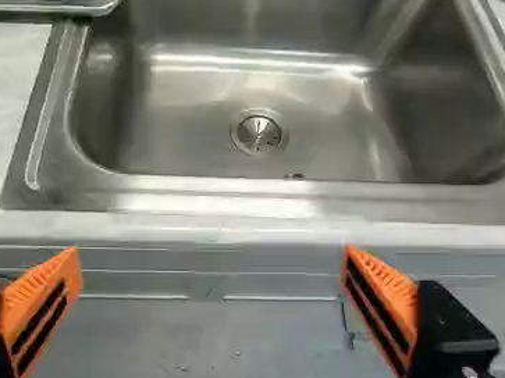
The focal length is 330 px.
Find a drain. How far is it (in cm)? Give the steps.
Location: (258, 135)
Edge pixels: (230, 132), (285, 132)
Size in pixels = 285 - 230 = 55 px
Actual size ≈ 10.6 cm
Depth = focal length * actual size / size in pixels = 330 * 10.6 / 55 = 63.6 cm
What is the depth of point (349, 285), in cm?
17.1
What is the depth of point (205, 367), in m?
1.023
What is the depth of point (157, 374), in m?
1.006
